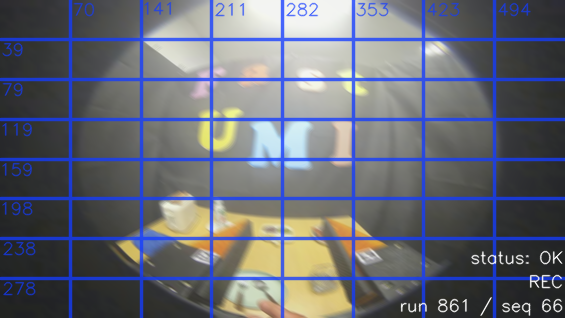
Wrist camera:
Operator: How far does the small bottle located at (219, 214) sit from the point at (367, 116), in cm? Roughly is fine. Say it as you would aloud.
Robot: one hundred ten centimetres
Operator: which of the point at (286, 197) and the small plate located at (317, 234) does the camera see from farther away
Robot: the point at (286, 197)
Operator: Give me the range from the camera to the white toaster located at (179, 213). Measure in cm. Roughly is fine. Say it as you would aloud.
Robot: fifty centimetres
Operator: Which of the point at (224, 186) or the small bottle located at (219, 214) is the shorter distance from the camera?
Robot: the small bottle located at (219, 214)
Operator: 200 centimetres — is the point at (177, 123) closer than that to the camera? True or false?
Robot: true
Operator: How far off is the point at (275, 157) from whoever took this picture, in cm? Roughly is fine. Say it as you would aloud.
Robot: eighty-five centimetres
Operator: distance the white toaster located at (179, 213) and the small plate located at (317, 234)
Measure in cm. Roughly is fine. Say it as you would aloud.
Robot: sixty-seven centimetres
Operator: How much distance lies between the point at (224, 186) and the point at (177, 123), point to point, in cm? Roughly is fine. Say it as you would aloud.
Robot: seventy-two centimetres
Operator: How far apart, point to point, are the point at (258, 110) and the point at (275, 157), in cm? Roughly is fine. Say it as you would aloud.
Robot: thirty-seven centimetres
